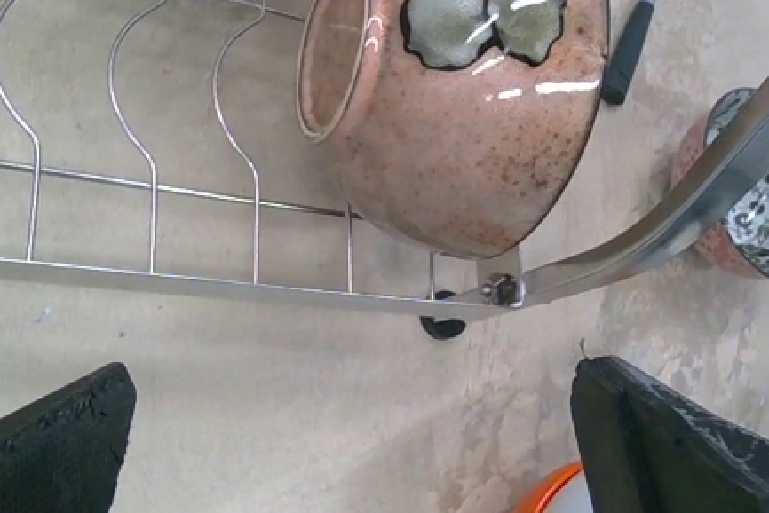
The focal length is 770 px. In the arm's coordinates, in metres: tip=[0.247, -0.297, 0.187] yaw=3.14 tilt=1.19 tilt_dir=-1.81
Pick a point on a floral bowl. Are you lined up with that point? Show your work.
Floral bowl: at (453, 48)
Where the gripper would land if lowered straight down: (156, 426)
Offset right in the picture ≈ 0.040 m
Offset up in the picture ≈ 0.099 m
Picture right, in the arm's axes = (cos(yaw), sin(yaw)) = (cos(3.14), sin(3.14)) = (-1.000, 0.002)
Picture up, in the arm's axes = (-sin(yaw), cos(yaw)) = (-0.002, -1.000)
Move = offset right × picture right + offset up × picture up = 0.040 × (-1.000, 0.002) + 0.099 × (-0.002, -1.000) = (-0.040, -0.099) m
Goal = tip + move = (0.247, -0.297) + (-0.040, -0.099) = (0.207, -0.396) m
Length of the move = √((-0.040)² + (-0.099)²) = 0.107 m
Lined up (within 0.02 m)? 0.107 ≥ 0.02, so no
